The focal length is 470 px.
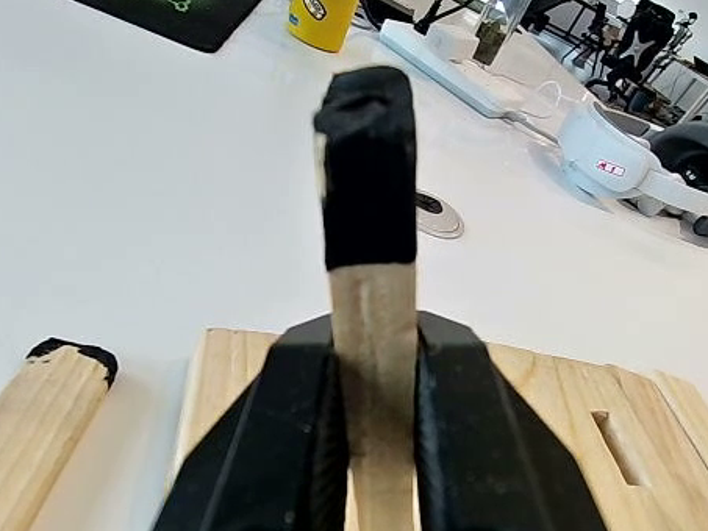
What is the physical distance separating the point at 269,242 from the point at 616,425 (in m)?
0.198

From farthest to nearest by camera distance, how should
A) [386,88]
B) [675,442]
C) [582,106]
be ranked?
[582,106], [675,442], [386,88]

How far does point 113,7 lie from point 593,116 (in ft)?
1.614

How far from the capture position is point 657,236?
1.722 ft

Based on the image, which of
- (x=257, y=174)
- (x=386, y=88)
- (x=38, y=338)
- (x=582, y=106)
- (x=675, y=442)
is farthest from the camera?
(x=582, y=106)

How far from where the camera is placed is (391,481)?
0.272ft

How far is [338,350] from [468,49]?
688 millimetres

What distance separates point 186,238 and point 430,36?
0.529 meters

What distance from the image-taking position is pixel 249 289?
0.763ft

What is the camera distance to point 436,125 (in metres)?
0.525

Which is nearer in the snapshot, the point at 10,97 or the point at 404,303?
the point at 404,303

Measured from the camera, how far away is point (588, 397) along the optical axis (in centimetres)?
22.3

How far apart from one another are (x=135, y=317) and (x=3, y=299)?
0.146ft

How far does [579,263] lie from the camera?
1.307 feet

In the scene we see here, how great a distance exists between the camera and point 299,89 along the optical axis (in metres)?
0.451

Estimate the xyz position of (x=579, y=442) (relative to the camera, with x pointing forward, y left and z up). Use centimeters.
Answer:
(19.7, -9.8, -7.7)

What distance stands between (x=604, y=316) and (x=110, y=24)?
17.61 inches

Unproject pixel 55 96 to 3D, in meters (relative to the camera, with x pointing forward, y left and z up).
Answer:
(0.295, 0.176, 0.099)

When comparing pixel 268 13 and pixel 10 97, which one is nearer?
pixel 10 97

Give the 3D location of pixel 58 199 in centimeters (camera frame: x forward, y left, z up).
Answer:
(23.2, 13.8, 3.1)

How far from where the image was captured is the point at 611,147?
51.2cm

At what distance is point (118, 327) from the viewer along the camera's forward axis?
190mm

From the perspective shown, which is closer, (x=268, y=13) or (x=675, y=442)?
(x=675, y=442)
